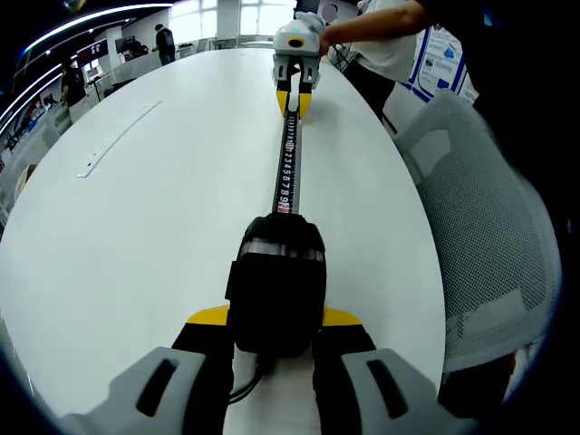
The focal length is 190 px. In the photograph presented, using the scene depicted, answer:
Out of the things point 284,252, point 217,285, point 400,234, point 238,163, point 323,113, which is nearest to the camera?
point 284,252

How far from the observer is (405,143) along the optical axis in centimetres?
33.9

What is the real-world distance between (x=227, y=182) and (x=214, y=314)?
0.162 m

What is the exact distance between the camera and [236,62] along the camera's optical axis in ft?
2.305

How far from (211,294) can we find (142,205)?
14.2 cm

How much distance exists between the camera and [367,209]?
21.8cm

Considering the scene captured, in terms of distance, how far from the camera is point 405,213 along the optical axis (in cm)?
22.3

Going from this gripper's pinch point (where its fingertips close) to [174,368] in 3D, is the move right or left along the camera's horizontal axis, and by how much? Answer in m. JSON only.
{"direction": "left", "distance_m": 0.044}

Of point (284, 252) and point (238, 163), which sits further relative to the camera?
point (238, 163)

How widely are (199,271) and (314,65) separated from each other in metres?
0.371

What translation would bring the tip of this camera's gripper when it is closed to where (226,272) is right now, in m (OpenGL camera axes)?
(-0.052, 0.014, -0.045)

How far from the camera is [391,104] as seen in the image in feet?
6.823

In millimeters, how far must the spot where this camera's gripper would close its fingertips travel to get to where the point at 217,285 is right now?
68

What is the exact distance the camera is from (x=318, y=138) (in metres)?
0.294

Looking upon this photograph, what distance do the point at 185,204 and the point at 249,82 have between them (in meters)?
0.485

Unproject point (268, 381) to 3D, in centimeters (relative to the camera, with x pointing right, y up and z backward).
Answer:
(-0.9, -12.6, -11.1)

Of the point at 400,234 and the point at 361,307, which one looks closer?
the point at 361,307

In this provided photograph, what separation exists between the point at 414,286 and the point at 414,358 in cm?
8.2

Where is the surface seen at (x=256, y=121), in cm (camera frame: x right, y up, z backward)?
(-4.4, 17.7, -30.8)

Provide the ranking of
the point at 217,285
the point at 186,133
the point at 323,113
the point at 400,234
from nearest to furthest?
the point at 217,285, the point at 400,234, the point at 186,133, the point at 323,113

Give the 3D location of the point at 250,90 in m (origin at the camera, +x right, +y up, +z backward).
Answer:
(-0.079, 0.345, -0.416)

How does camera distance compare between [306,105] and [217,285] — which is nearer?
[217,285]

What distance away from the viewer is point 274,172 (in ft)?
0.769

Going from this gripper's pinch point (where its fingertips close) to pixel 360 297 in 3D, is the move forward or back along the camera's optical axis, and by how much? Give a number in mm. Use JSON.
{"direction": "forward", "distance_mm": 42}

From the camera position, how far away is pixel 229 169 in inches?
9.10

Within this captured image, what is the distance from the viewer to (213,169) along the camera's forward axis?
0.229 meters

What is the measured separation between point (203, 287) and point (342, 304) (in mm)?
122
